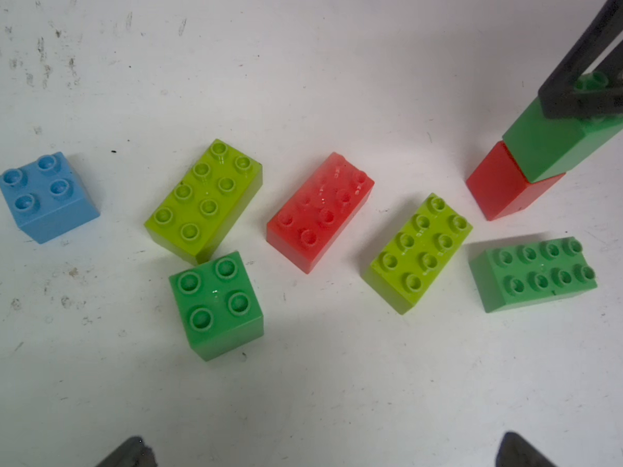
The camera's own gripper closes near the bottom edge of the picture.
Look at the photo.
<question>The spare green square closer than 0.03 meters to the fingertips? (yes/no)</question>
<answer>No</answer>
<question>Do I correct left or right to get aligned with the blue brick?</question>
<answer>left</answer>
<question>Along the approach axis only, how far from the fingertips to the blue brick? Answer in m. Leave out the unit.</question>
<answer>0.108</answer>
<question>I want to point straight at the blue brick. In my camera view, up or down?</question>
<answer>up</answer>
